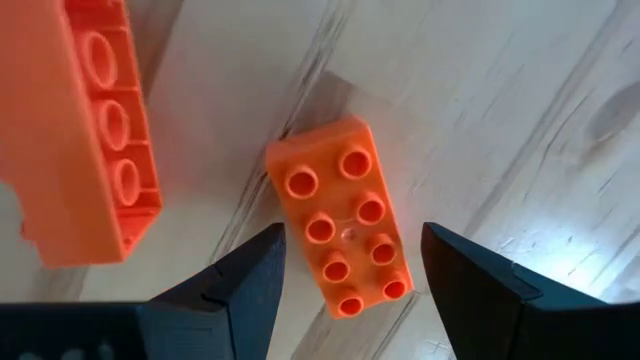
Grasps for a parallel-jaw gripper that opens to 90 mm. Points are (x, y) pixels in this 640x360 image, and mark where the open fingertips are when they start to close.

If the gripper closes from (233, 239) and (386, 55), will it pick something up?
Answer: Yes

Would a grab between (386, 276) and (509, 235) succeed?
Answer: No

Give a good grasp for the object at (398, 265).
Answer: [[268, 238], [407, 185]]

